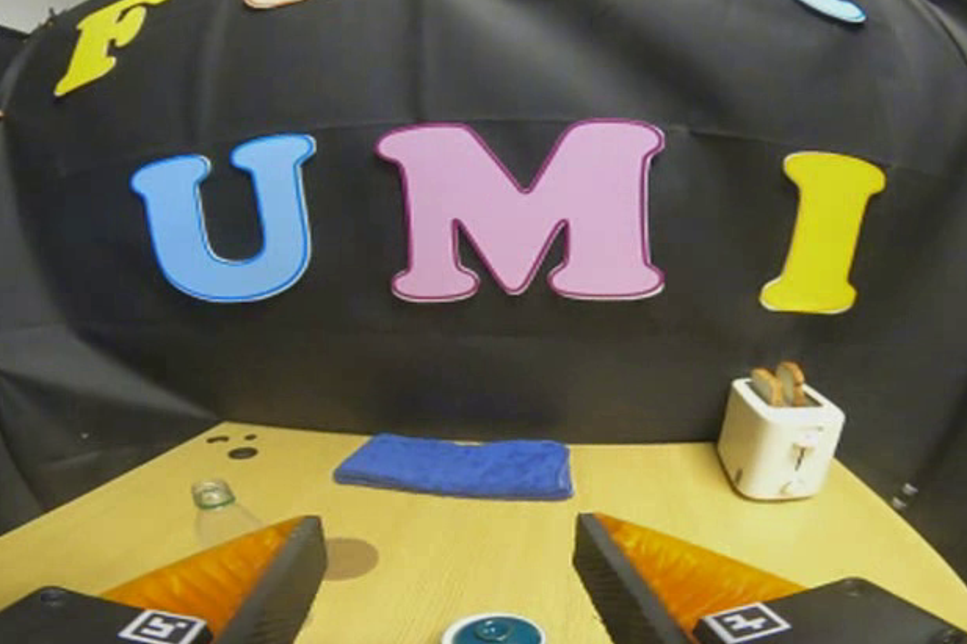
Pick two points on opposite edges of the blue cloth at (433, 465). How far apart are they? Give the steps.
Real span ≈ 36.6 cm
Edge pixels: (344, 462), (569, 471)
Apparent span = √((569 - 344)² + (471 - 462)²) = 225 px
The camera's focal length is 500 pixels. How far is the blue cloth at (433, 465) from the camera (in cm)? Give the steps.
Distance from the camera = focal length × real span / apparent span = 500 × 36.6 / 225 = 81.3 cm
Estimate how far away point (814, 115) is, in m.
0.54
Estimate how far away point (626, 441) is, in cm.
81.9
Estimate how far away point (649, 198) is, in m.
0.65
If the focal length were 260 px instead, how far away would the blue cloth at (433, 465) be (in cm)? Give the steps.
Distance from the camera = focal length × real span / apparent span = 260 × 36.6 / 225 = 42.3 cm
